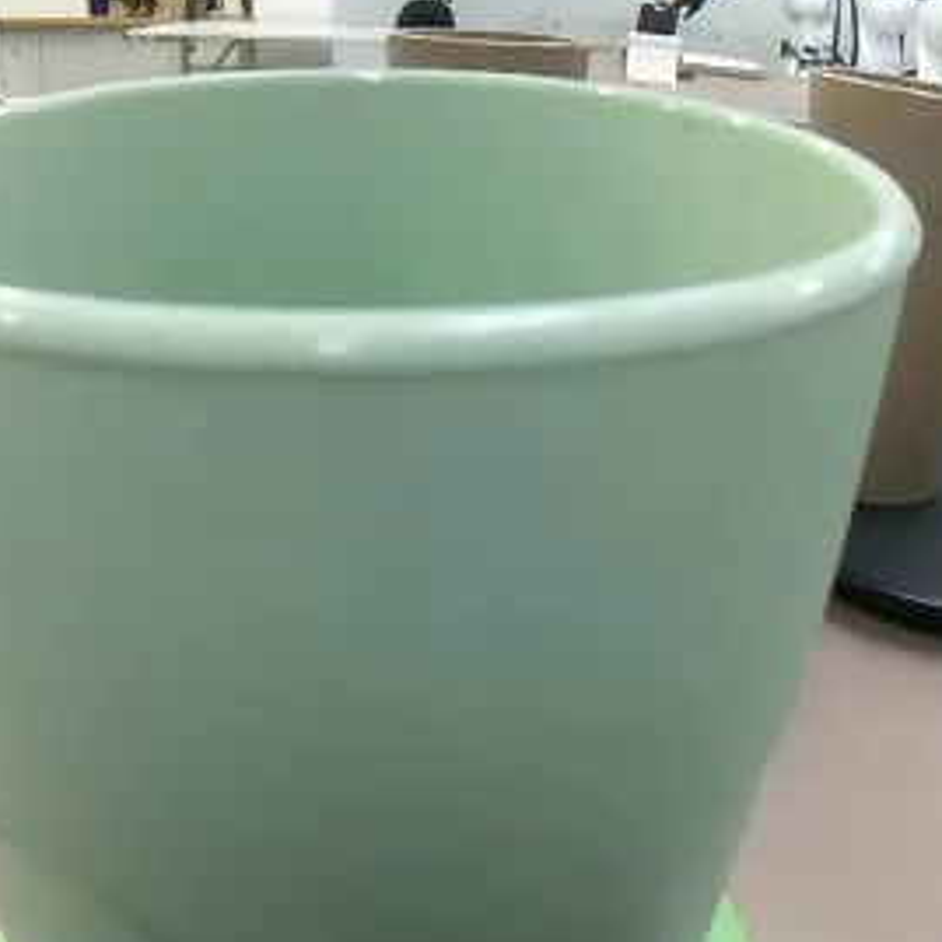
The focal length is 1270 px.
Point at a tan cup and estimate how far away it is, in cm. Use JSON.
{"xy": [548, 47], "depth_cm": 47.6}
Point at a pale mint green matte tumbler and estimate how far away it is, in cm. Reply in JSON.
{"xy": [362, 449], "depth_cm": 5.3}
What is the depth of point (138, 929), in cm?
7.3
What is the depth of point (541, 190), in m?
0.11
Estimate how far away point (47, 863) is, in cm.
7.5
